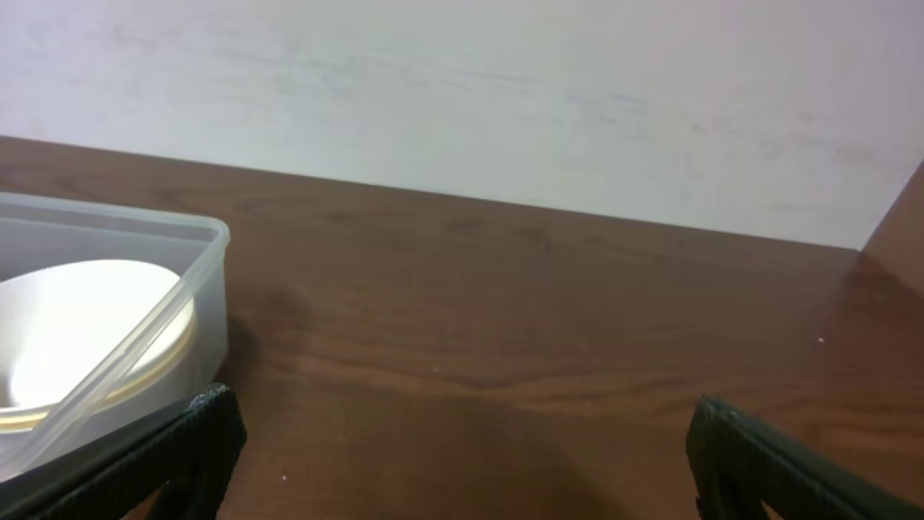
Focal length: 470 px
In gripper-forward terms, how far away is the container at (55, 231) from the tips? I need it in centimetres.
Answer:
About 19.5 centimetres.
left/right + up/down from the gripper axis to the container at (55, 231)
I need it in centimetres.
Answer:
Left 25.1 centimetres and down 3.3 centimetres.
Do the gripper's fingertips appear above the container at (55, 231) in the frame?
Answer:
No.
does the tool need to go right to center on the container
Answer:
No.
